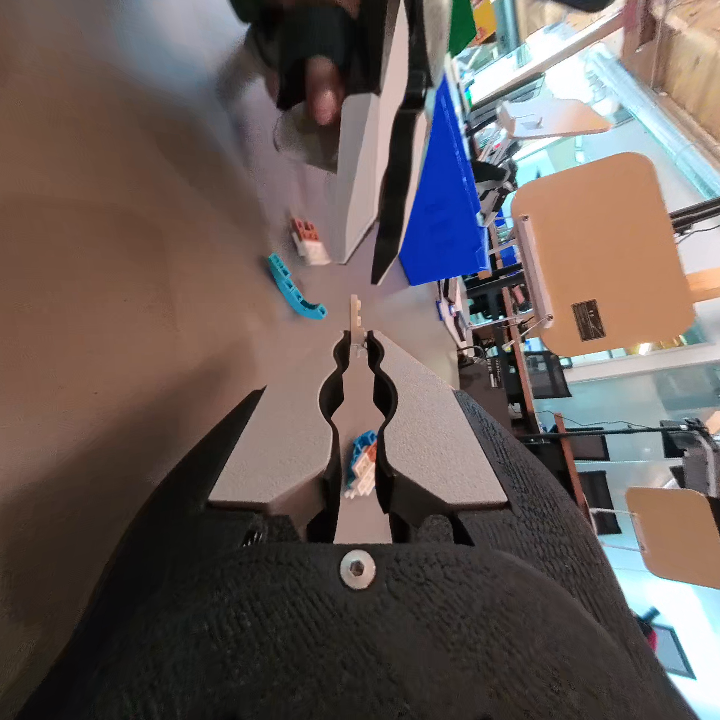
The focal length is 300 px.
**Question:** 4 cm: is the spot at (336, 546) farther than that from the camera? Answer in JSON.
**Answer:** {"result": true}

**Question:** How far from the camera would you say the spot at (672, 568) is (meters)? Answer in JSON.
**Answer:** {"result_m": 1.152}

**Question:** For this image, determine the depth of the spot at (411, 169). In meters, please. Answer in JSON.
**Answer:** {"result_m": 0.175}

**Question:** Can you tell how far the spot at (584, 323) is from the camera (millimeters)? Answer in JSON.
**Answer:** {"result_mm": 545}

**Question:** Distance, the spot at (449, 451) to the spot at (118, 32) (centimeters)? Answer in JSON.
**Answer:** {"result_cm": 22.1}

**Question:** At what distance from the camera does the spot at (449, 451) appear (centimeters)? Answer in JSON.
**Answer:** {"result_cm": 7.5}

